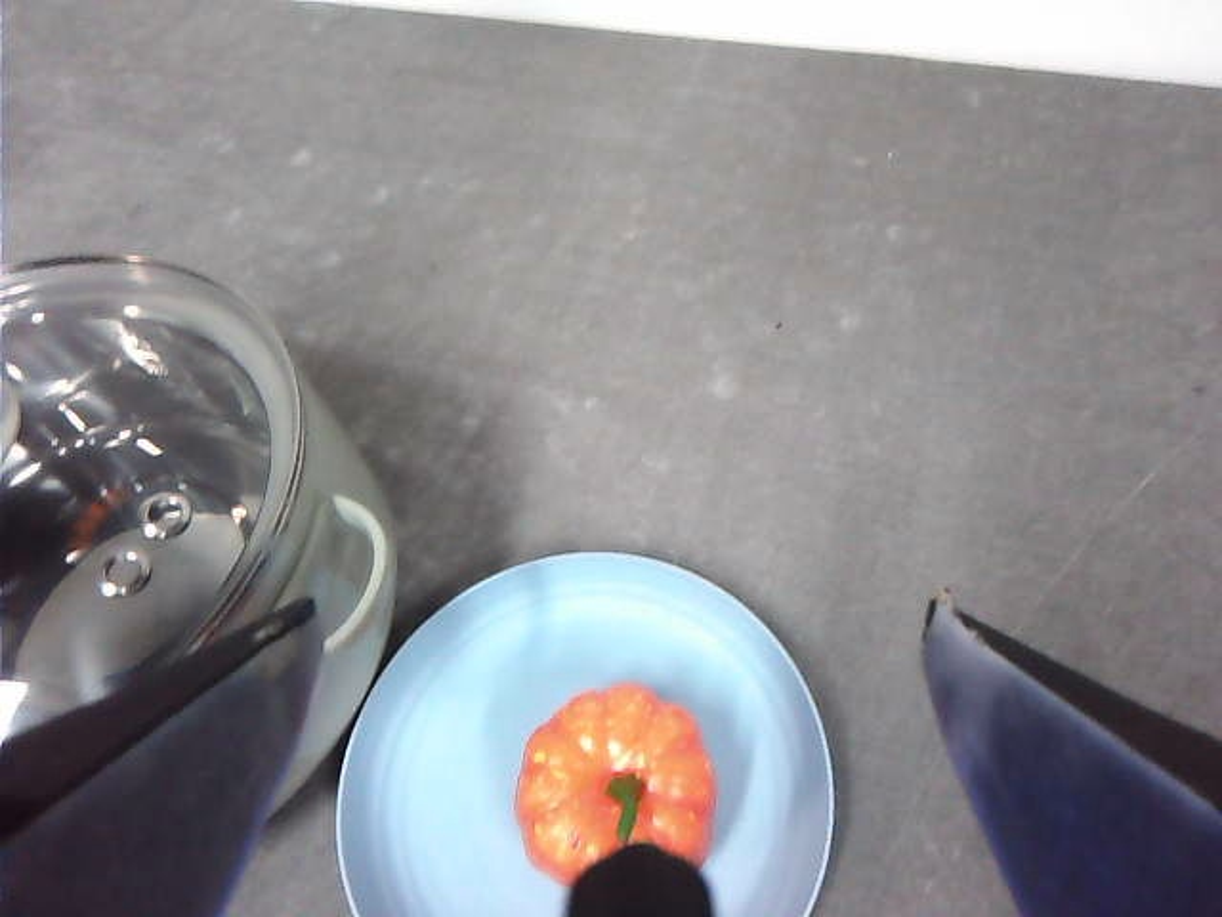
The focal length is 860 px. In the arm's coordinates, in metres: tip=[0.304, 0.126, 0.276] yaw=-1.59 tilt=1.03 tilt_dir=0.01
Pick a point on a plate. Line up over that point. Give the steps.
Plate: at (430, 767)
Going straight down, the gripper lands: below the image
Offset right in the image ≈ -0.092 m
Offset up in the image ≈ 0.060 m
Image right, in the arm's axes = (cos(yaw), sin(yaw)) = (cos(-1.59), sin(-1.59)) = (-0.019, -1.000)
Image up, in the arm's axes = (-sin(yaw), cos(yaw)) = (1.000, -0.019)
Move = offset right · image right + offset up · image up = -0.092 · (-0.019, -1.000) + 0.060 · (1.000, -0.019) = (0.062, 0.091) m
Target = tip + move = (0.304, 0.126) + (0.062, 0.091) = (0.366, 0.217) m
Length of the move = √(0.062² + 0.091²) = 0.110 m
Lined up to begin with (within 0.02 m)? 0.110 ≥ 0.02, so no
